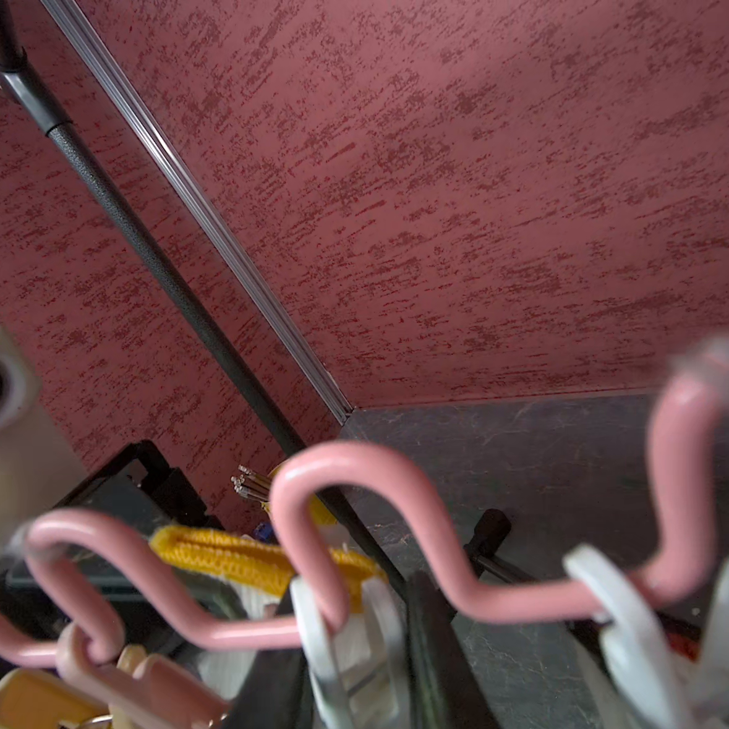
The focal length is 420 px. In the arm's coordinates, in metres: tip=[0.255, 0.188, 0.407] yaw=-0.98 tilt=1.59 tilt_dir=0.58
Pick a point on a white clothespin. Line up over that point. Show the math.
White clothespin: at (323, 652)
Spot straight below the gripper: (364, 600)
Error right in the picture ≈ 0.002 m
Error up in the picture ≈ -0.021 m
Picture right, in the arm's axes = (cos(yaw), sin(yaw)) = (cos(-0.98), sin(-0.98)) = (0.557, -0.830)
Picture up, in the arm's axes = (-sin(yaw), cos(yaw)) = (0.830, 0.557)
Move = error right × picture right + error up × picture up = 0.002 × (0.557, -0.830) + (-0.021) × (0.830, 0.557) = (-0.016, -0.013) m
New position = tip + move = (0.255, 0.188) + (-0.016, -0.013) = (0.239, 0.175) m
Length of the move = √((-0.016)² + (-0.013)²) = 0.021 m
Lined up to begin with (within 0.02 m)? 0.021 ≥ 0.02, so no
